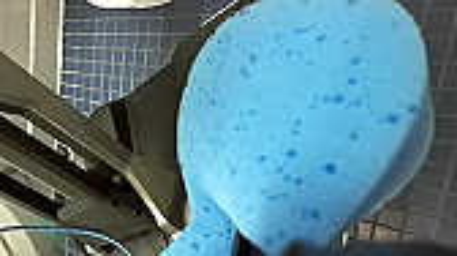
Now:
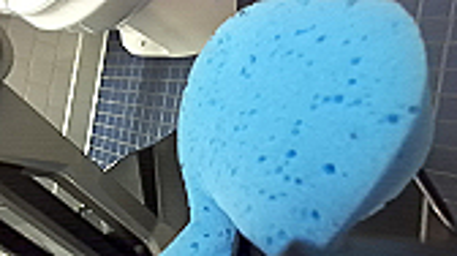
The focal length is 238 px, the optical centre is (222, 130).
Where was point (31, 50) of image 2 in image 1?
out of view
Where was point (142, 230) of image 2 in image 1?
[120, 160]
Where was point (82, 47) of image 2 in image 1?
[37, 2]
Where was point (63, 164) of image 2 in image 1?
[35, 100]
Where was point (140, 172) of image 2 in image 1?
[116, 123]
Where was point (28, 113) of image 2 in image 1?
out of view
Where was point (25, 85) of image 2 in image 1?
out of view
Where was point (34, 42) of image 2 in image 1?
out of view
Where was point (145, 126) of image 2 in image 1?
[118, 83]
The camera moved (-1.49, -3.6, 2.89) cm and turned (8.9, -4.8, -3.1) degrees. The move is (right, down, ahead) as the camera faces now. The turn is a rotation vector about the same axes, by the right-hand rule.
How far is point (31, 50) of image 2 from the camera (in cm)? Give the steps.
Same point in image 1: out of view, so can't triangulate
Depth ≈ 80.9 cm
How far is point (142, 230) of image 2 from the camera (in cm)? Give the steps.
Same point in image 1: (120, 160)
Lens distortion: small
With the camera's turn undone = (120, 160) rotated by (-8.9, 4.8, 3.1) degrees = (138, 192)
Disparity in y = 192 - 230 = -38 px
Pixels from centre = 192 - 130 = 62 px
Depth = (focal length * move down - pixels from centre * move ahead) / disparity = (238 * (-3.6) - 62 * 2.89) / (-38) = (-856.8 - 179.18) / (-38) = -1035.98 / (-38) = 27.3 cm
